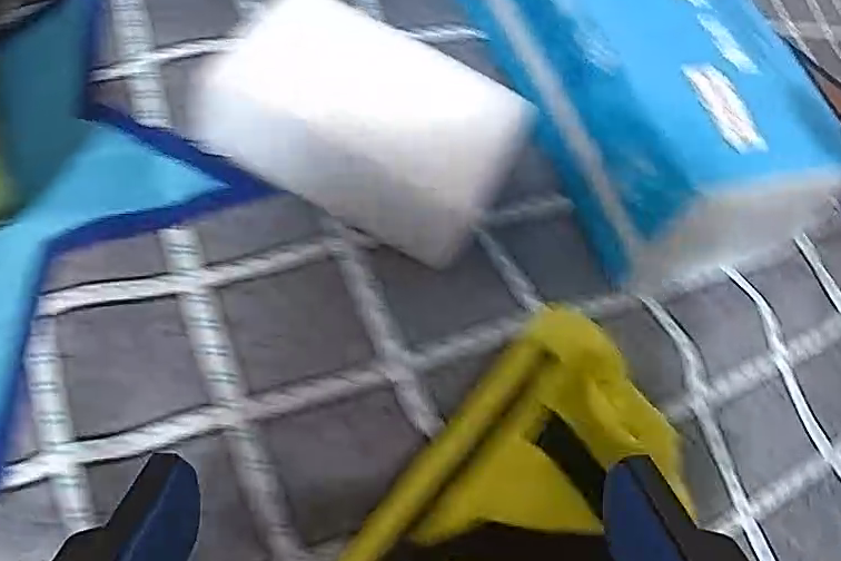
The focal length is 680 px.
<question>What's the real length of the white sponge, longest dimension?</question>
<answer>7.9 cm</answer>
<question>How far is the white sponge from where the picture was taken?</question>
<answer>17.0 cm</answer>
